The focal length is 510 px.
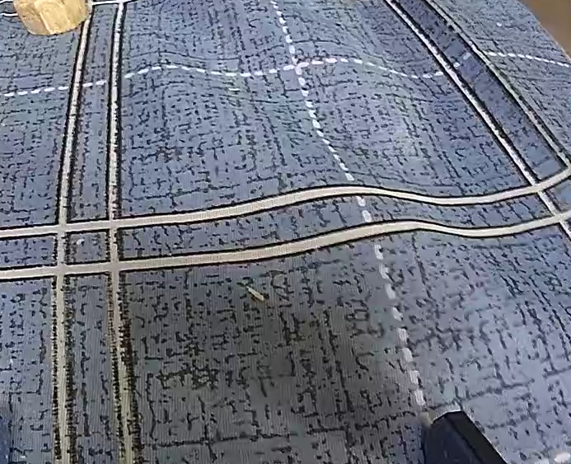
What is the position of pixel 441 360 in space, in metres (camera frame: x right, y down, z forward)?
(0.040, 0.031, 0.120)

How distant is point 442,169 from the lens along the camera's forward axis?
6.65 inches

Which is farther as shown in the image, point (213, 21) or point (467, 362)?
point (213, 21)

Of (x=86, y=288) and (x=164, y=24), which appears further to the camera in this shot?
(x=164, y=24)

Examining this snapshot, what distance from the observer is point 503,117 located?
0.595ft

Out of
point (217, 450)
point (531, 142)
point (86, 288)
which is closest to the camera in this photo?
point (217, 450)

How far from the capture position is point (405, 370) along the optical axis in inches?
4.72

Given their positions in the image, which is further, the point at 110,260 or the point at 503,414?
the point at 110,260

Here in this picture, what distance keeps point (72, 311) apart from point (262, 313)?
0.05m

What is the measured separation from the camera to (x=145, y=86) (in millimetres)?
176

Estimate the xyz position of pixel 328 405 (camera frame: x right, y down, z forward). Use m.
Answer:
(0.011, 0.041, 0.115)

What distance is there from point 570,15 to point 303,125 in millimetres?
2670

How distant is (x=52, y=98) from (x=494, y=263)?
0.16 m

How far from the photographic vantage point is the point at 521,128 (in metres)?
0.18

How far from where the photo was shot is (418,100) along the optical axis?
0.623 ft

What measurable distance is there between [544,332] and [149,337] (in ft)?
0.34

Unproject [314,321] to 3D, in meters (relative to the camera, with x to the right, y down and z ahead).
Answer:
(0.008, 0.023, 0.128)

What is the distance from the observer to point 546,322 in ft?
0.41

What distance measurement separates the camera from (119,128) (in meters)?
0.16

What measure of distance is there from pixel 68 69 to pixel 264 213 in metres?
0.11

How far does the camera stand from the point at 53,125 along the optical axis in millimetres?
164

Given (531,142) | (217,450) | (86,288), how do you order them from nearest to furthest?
(217,450), (86,288), (531,142)

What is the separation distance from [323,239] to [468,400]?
5.8 centimetres
